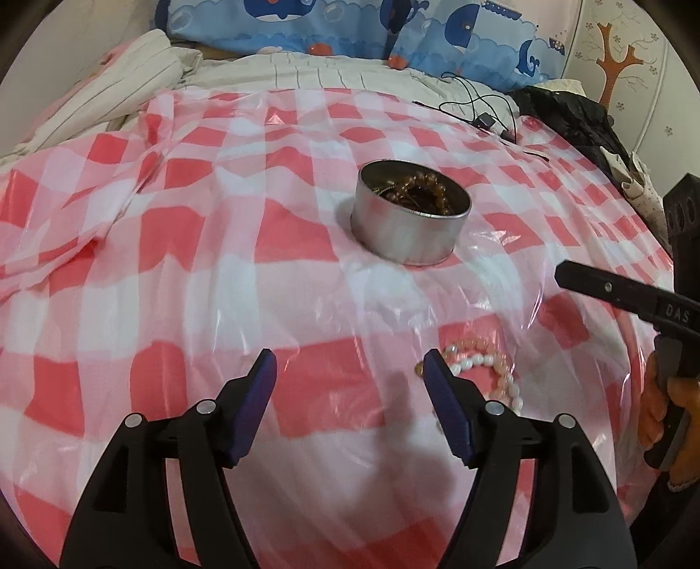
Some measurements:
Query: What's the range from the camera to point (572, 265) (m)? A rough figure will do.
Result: 0.13
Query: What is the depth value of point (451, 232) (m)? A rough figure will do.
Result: 0.20
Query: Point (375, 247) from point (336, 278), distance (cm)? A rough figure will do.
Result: 6
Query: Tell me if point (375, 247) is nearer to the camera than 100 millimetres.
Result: no
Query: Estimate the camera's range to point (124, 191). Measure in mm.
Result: 169
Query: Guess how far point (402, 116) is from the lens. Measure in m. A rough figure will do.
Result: 0.43
